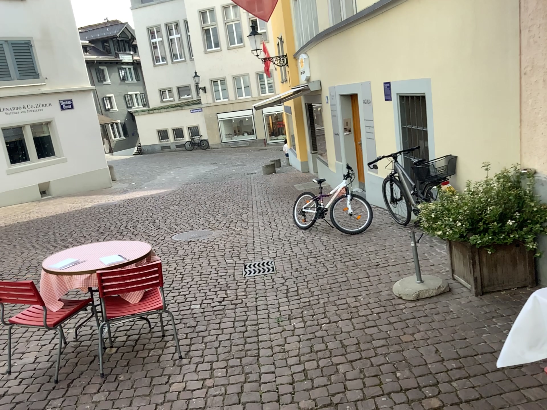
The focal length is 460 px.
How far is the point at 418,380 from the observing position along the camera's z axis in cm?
262

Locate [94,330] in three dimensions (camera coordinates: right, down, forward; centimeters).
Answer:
(-154, 111, 402)

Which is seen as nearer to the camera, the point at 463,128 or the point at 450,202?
the point at 450,202

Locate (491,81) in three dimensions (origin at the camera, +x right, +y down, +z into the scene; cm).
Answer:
(198, -111, 405)

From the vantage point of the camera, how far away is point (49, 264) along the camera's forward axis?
3406mm

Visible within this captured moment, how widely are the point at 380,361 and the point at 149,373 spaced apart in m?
1.55

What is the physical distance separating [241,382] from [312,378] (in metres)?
0.45

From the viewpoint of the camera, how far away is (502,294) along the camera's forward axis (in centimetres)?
358

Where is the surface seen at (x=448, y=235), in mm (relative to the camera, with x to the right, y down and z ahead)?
(1505, 248, 3807)

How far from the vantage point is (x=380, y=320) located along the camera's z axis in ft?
11.4

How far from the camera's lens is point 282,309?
13.2ft

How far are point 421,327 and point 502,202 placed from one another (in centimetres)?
123

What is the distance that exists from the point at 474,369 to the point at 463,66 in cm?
307

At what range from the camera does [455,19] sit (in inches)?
179

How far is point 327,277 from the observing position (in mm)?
4668

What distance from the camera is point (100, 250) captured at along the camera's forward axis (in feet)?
12.1

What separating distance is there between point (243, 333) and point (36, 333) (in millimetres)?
1870

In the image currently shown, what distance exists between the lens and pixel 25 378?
10.4 ft

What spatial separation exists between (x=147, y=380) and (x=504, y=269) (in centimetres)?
282
